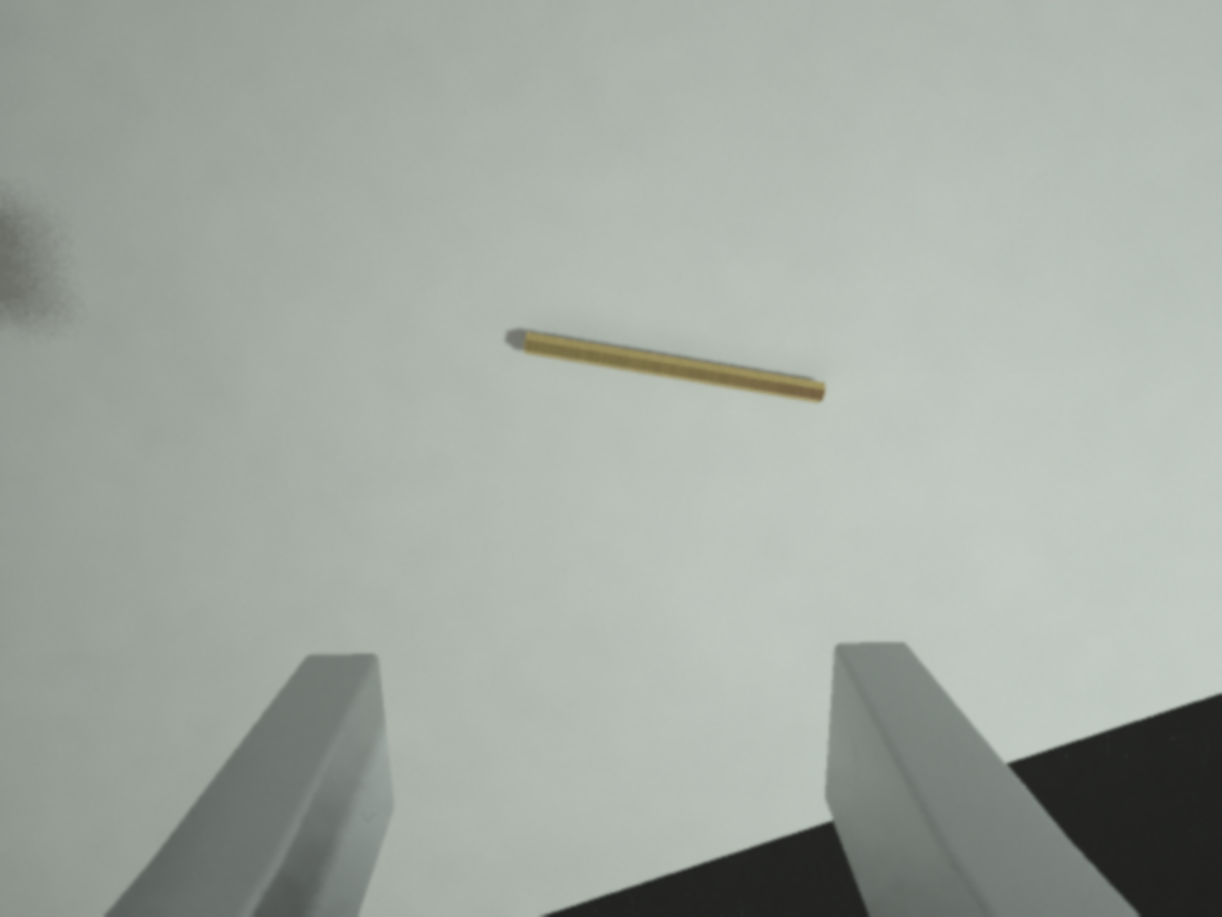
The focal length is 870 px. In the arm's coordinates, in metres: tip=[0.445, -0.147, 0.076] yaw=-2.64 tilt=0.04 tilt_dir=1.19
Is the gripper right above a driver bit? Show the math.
Driver bit: at (674, 367)
Spot straight below the gripper: (617, 417)
Error right in the picture ~ 0.014 m
Error up in the picture ~ 0.013 m
Picture right, in the arm's axes = (cos(yaw), sin(yaw)) = (cos(-2.64), sin(-2.64)) = (-0.877, -0.481)
Picture up, in the arm's axes = (-sin(yaw), cos(yaw)) = (0.481, -0.877)
Move = error right * picture right + error up * picture up = 0.014 * (-0.877, -0.481) + 0.013 * (0.481, -0.877) = (-0.006, -0.018) m
Target = tip + move = (0.445, -0.147) + (-0.006, -0.018) = (0.439, -0.165) m
Distance to move = sqrt((-0.006)**2 + (-0.018)**2) = 0.019 m
Lined up (within 0.02 m)? 0.019 < 0.02, so yes
